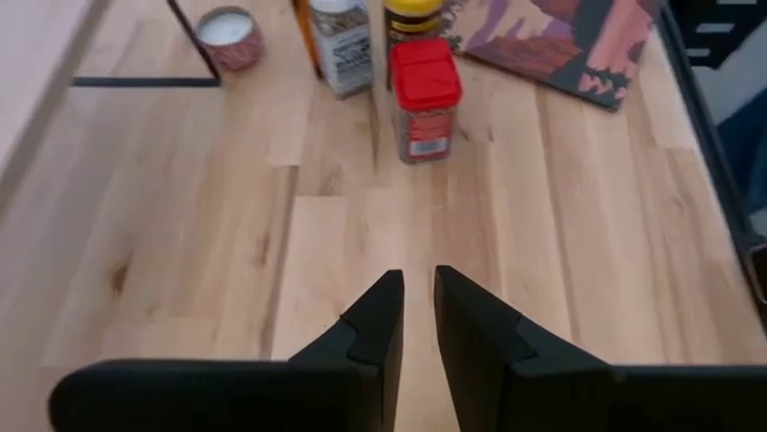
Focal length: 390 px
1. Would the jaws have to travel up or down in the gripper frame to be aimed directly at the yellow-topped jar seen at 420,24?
up
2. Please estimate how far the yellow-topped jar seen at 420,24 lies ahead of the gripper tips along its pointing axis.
about 24.3 centimetres
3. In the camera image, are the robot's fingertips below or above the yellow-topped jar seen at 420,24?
below
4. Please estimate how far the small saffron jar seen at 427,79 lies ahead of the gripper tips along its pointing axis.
about 20.8 centimetres
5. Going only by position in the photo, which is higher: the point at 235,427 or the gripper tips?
the gripper tips
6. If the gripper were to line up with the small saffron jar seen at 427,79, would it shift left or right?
right
